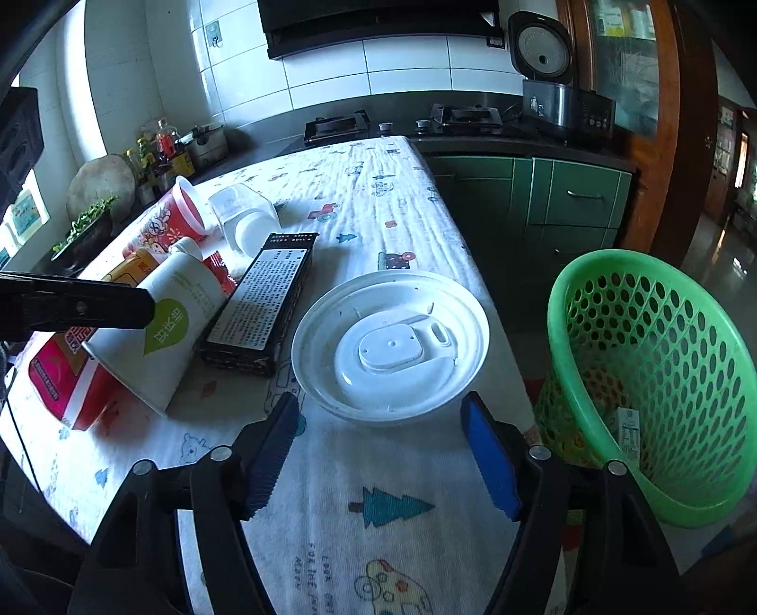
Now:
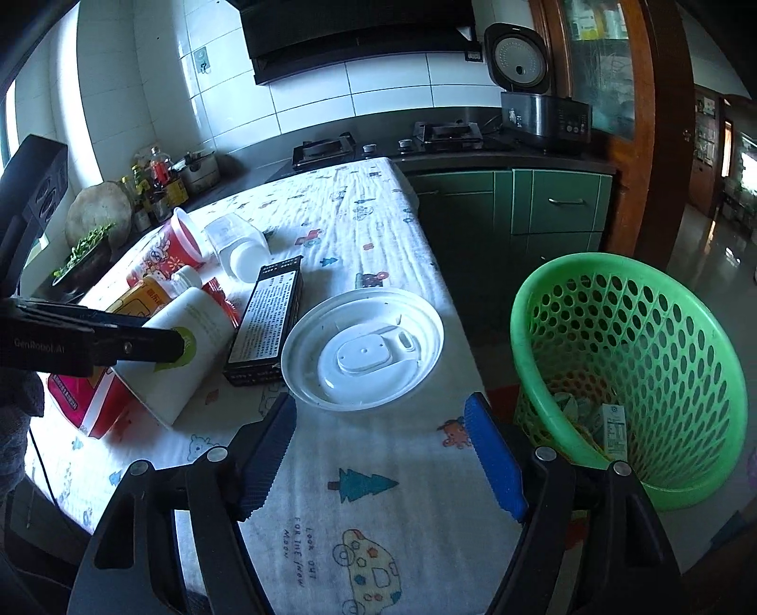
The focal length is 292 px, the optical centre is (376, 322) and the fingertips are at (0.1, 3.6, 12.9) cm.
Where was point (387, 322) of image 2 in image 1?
[416, 310]
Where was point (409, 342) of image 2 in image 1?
[443, 335]
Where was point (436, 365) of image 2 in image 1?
[481, 366]
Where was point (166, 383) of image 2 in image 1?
[157, 369]
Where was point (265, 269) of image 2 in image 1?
[271, 238]
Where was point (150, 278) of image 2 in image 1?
[143, 250]
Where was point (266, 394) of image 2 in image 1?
[273, 390]
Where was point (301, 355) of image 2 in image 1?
[315, 346]
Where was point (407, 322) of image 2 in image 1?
[440, 312]
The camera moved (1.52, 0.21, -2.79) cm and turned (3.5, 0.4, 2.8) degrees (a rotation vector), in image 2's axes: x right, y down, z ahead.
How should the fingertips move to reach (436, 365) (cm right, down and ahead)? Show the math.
In image 1: (481, 366)
Lens distortion: too large to triangulate
Estimated depth ≈ 16.6 cm
Right of the camera = (x − centre x) × depth ÷ focal length = (436 − 376) × 16.6 ÷ 292 = 3.4 cm
Down from the camera = (y − centre y) × depth ÷ focal length = (365 − 322) × 16.6 ÷ 292 = 2.4 cm
From the fingertips = (right, down, depth) − fingertips = (3.4, 2.4, 16.6) − (0.1, 3.6, 12.9) = (3.3, -1.2, 3.7) cm
If I closed now, would that point be between the fingertips? no
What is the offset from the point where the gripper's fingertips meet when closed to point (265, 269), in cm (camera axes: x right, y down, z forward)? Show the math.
In image 1: (271, 238)
Lens distortion: small
Corrected for the turn = (271, 238) rotated by (-3.5, -0.4, -2.8) degrees = (267, 262)
Shift in y = 262 − 269 = -7 px, too small to triangulate
Estimated depth ≈ 24.7 cm
Right of the camera ≈ -10.1 cm
Down from the camera ≈ -4.7 cm
From the fingertips = (right, down, depth) − fingertips = (-10.1, -4.7, 24.7) − (0.1, 3.6, 12.9) = (-10.2, -8.3, 11.8) cm
If I closed now, would that point be between the fingertips? no
